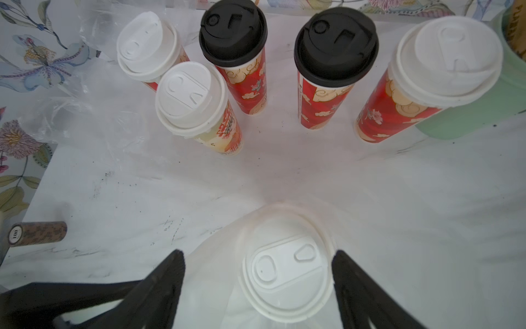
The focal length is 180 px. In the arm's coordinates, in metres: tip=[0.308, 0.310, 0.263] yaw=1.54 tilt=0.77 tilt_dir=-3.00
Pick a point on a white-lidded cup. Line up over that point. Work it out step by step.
White-lidded cup: at (284, 273)
Going straight down, the gripper lands at: (270, 245)
Offset right in the picture ≈ 0.012 m
Offset up in the picture ≈ -0.020 m
Picture right, in the arm's axes = (cos(yaw), sin(yaw)) = (cos(1.54), sin(1.54)) = (0.031, 1.000)
Picture up, in the arm's axes = (-sin(yaw), cos(yaw)) = (-1.000, 0.031)
Move = offset right × picture right + offset up × picture up = 0.012 × (0.031, 1.000) + (-0.020) × (-1.000, 0.031) = (0.020, 0.011) m
Target = tip + move = (0.308, 0.310) + (0.020, 0.011) = (0.328, 0.321) m
Distance to move = √(0.020² + 0.011²) = 0.023 m
Lined up before the move (within 0.02 m)? 0.023 ≥ 0.02, so no
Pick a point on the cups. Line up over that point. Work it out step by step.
Cups: at (336, 42)
Going straight down, the gripper lands at: (270, 245)
Offset right in the picture ≈ 0.072 m
Offset up in the picture ≈ 0.185 m
Picture right, in the arm's axes = (cos(yaw), sin(yaw)) = (cos(1.54), sin(1.54)) = (0.031, 1.000)
Picture up, in the arm's axes = (-sin(yaw), cos(yaw)) = (-1.000, 0.031)
Move = offset right × picture right + offset up × picture up = 0.072 × (0.031, 1.000) + 0.185 × (-1.000, 0.031) = (-0.183, 0.078) m
Target = tip + move = (0.308, 0.310) + (-0.183, 0.078) = (0.125, 0.388) m
Distance to move = √((-0.183)² + 0.078²) = 0.199 m
Lined up before the move (within 0.02 m)? 0.199 ≥ 0.02, so no
